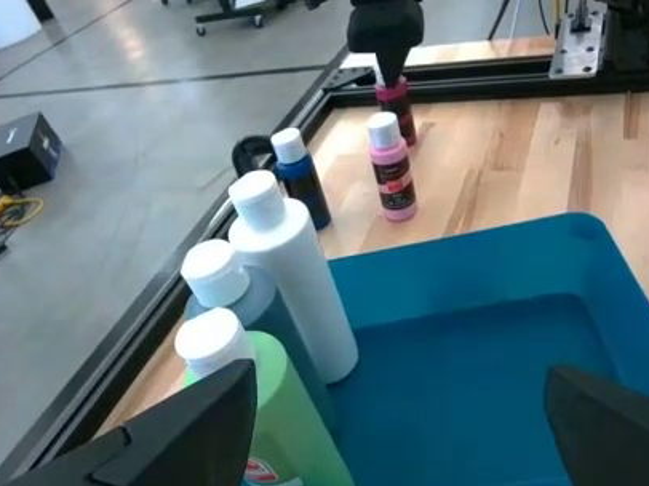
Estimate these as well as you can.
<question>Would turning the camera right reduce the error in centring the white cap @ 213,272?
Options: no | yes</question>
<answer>no</answer>
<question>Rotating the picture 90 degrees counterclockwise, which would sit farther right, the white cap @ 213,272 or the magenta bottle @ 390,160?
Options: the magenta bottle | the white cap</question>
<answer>the white cap</answer>
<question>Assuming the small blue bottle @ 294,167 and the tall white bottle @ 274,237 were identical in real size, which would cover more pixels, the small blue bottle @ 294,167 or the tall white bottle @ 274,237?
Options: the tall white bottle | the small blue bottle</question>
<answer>the tall white bottle</answer>
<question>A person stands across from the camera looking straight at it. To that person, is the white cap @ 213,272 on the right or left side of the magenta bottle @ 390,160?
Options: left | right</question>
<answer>right</answer>
